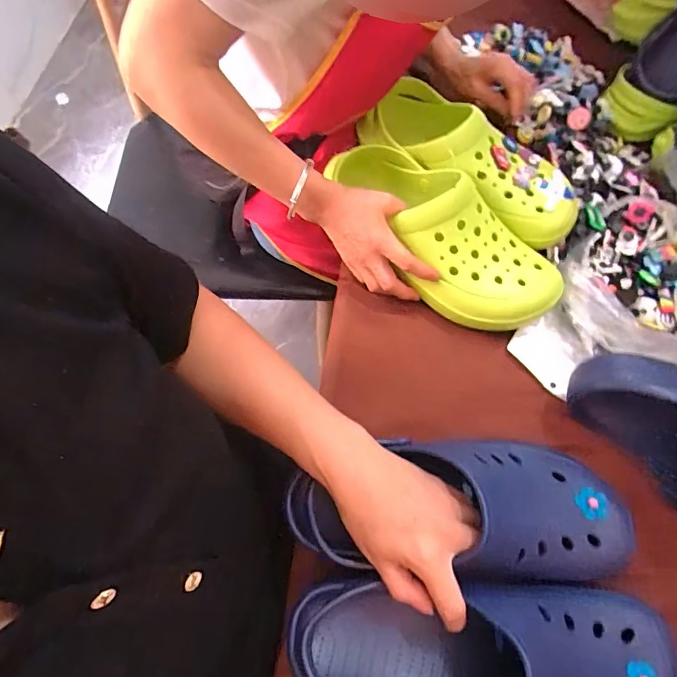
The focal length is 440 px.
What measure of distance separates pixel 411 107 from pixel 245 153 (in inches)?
10.76

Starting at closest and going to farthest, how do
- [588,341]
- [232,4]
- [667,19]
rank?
1. [232,4]
2. [588,341]
3. [667,19]

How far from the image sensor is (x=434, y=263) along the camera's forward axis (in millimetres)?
467

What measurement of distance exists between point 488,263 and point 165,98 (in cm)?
34.4

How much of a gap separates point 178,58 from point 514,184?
1.172 feet

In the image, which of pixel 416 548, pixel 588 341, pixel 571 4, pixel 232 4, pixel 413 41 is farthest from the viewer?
pixel 571 4

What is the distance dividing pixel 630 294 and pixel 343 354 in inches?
12.19

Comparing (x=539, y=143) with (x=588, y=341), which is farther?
(x=539, y=143)

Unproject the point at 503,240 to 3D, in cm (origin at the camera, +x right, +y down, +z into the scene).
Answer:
(17.7, -10.5, 46.9)

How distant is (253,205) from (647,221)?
0.49 meters

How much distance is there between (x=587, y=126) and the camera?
0.58 meters

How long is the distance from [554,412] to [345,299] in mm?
256

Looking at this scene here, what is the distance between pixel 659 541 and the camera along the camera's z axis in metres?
0.40

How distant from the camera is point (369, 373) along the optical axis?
0.49 metres

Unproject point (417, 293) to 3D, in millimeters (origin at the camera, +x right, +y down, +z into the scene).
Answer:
(88, -50, 485)

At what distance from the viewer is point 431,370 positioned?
480mm

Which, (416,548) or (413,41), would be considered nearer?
(416,548)

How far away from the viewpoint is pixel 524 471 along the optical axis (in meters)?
0.38

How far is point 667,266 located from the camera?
47.5cm

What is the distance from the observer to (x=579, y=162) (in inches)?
21.67

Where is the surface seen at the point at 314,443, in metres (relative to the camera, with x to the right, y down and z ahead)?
(-0.019, 0.083, 0.348)

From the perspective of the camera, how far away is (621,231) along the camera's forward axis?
1.644 feet

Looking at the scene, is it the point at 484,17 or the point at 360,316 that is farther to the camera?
the point at 484,17
